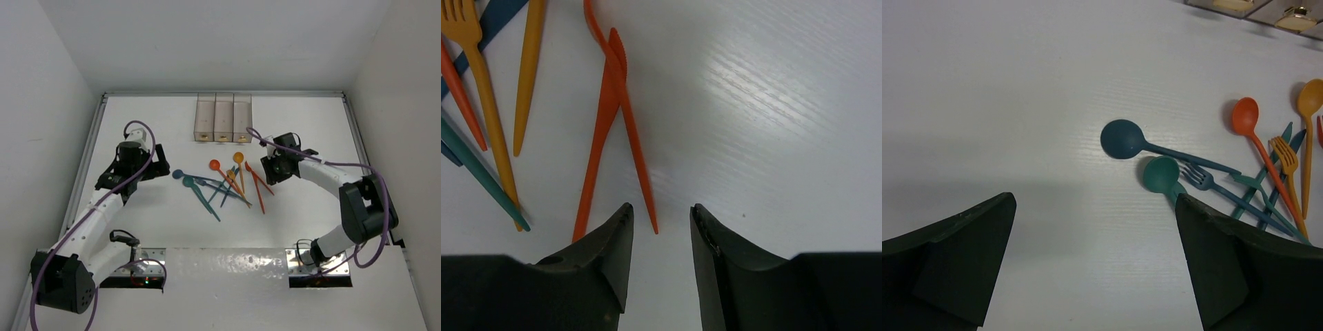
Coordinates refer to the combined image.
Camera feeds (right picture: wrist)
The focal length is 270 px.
Quick check: fingertips to the dark blue spoon at (1121,137), along the approach axis, how far?

Along where the gripper points, the separation between its tips and the dark blue spoon at (1121,137) is 11.9 cm.

Quick check: fingertips to the teal spoon at (1160,172), along the approach axis, how far?

Along where the gripper points, the separation between its tips and the teal spoon at (1160,172) is 9.7 cm.

Which way to the teal spoon at (1160,172) from the tool tip, left or right?

To center on the teal spoon at (1160,172), the arm must translate right.

